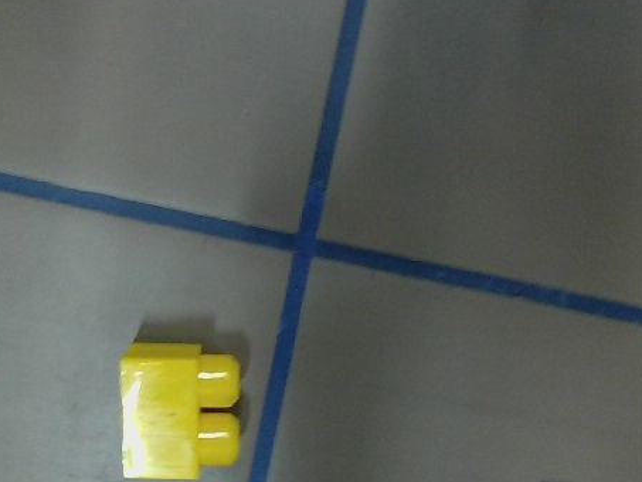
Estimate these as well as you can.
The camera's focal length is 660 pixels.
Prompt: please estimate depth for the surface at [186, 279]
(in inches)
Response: roughly 13.8 inches

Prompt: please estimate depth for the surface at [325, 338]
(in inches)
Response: roughly 14.3 inches

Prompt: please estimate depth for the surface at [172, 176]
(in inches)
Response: roughly 13.4 inches

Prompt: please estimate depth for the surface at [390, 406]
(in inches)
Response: roughly 14.7 inches

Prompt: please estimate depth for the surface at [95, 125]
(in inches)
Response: roughly 13.1 inches

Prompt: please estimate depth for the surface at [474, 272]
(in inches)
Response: roughly 14.4 inches

